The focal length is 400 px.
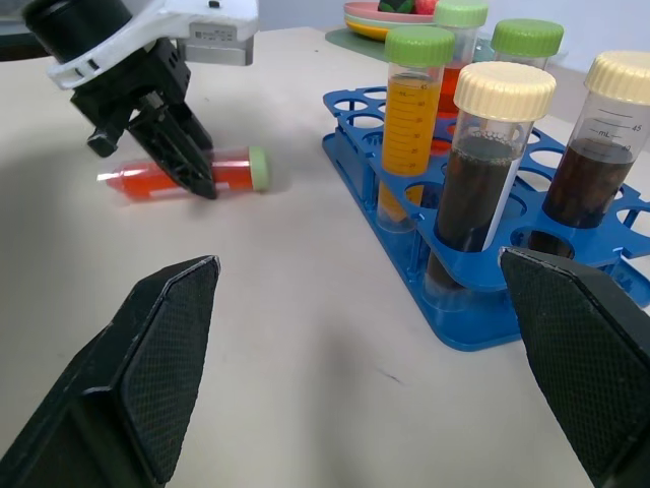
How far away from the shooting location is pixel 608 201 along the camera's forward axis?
0.179 m

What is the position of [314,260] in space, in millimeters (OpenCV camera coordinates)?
(-3, 10, 231)

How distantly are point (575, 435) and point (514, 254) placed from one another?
39mm

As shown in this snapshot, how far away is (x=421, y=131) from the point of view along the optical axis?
21.1 cm

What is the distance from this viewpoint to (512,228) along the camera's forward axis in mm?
186

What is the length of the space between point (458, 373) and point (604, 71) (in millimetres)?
134

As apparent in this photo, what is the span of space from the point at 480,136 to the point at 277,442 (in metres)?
0.134

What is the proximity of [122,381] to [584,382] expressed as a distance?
7.5cm

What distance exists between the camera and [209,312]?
0.295 feet

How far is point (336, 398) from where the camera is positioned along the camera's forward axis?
0.162 metres

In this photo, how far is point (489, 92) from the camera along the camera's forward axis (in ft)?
0.443

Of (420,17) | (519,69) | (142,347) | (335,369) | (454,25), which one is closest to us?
(142,347)

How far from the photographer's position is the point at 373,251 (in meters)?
0.240

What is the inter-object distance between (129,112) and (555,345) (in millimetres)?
237

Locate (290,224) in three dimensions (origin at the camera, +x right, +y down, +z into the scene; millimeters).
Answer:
(-19, -12, 259)

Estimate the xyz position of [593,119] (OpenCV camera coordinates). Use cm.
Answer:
(11.4, -5.1, 16.6)

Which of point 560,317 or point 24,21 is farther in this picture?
point 24,21

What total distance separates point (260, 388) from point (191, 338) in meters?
0.093

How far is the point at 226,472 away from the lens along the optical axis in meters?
0.138

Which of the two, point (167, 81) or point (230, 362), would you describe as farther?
point (167, 81)

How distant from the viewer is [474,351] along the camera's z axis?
0.183 meters

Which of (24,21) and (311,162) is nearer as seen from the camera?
(24,21)

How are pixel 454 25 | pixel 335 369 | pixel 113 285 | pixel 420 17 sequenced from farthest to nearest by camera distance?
pixel 420 17, pixel 454 25, pixel 113 285, pixel 335 369
